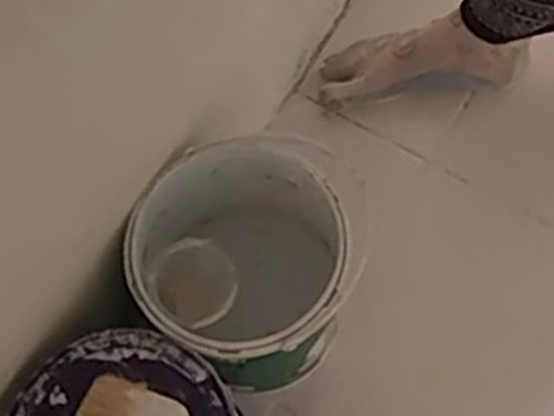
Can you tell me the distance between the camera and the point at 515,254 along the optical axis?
87.7cm

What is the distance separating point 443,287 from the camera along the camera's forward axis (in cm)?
87.0

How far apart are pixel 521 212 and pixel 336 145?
0.21 meters

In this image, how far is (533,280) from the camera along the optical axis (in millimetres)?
865

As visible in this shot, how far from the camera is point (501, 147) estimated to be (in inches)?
35.83

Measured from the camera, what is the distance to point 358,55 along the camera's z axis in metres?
0.93

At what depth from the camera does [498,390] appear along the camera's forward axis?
2.704 feet

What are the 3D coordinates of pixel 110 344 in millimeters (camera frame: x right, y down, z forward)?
(-128, 104, 653)

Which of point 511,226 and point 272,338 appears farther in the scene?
point 511,226

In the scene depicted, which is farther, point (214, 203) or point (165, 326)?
point (214, 203)

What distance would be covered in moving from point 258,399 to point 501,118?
0.40m

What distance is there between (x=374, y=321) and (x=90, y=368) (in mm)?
315

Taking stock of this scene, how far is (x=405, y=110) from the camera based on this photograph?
0.92m

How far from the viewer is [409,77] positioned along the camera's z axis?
0.90 m

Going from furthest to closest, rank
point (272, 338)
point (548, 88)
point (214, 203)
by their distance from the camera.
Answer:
point (548, 88)
point (214, 203)
point (272, 338)

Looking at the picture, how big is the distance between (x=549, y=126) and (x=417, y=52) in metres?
0.17

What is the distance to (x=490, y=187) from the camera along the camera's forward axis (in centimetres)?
90.2

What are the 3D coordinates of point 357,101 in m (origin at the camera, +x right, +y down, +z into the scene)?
(0.088, -0.117, 0.909)

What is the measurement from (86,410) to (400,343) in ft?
1.14

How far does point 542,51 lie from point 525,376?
1.165ft

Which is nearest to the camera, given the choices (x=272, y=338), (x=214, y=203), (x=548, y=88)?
(x=272, y=338)

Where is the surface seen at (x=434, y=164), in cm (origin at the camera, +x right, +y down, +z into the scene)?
(17.2, -4.8, 90.8)
